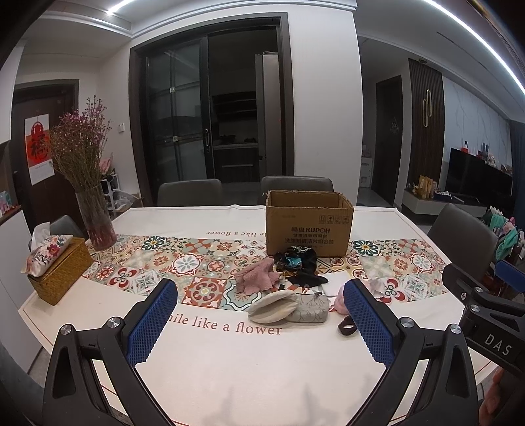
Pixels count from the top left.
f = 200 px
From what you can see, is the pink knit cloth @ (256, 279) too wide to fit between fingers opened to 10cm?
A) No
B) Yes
A
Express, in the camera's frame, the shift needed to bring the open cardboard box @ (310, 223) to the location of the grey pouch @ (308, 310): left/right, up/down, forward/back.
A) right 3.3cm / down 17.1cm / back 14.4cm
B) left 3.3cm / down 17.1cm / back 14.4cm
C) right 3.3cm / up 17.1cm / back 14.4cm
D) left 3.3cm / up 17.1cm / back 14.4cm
B
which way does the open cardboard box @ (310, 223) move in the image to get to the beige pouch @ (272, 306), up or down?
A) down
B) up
A
